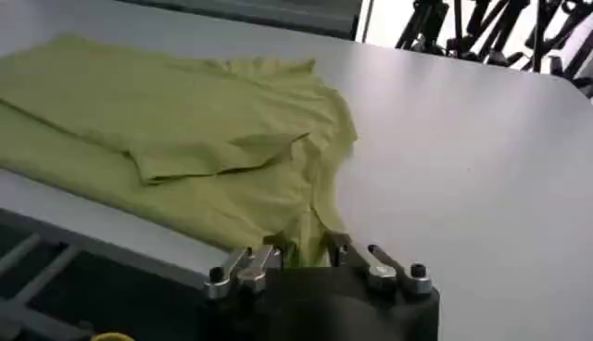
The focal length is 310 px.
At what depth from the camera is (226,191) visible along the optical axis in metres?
0.273

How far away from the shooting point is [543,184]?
32.7 cm

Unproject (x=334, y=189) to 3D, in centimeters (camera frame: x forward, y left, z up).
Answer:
(29.3, -3.2, -1.2)

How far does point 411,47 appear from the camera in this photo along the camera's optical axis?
108.5cm

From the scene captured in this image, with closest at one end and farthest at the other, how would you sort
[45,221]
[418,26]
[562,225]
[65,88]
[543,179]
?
1. [45,221]
2. [562,225]
3. [543,179]
4. [65,88]
5. [418,26]

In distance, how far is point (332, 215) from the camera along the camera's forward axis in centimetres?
26.5

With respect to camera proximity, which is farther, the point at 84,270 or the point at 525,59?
the point at 525,59

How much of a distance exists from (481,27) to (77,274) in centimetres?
153.5

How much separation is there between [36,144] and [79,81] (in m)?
0.154

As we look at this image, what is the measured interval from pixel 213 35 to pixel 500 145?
529mm

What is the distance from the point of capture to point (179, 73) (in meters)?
0.455

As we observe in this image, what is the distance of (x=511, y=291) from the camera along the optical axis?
22.7 cm

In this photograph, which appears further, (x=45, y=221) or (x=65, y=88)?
(x=65, y=88)

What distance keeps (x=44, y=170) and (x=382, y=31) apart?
55.15 inches

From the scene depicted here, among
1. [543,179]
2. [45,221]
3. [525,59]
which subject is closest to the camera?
[45,221]

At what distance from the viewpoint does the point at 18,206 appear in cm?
24.7

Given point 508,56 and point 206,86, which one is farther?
point 508,56

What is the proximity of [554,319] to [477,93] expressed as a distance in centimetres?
38.2

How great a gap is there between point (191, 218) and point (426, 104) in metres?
0.365

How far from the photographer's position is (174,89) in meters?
0.416

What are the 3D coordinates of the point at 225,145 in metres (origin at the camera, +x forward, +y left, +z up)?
(0.305, 0.074, 0.030)

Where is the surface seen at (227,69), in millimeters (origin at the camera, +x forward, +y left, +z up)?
(473, 112, 166)

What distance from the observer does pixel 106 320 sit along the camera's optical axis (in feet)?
2.703
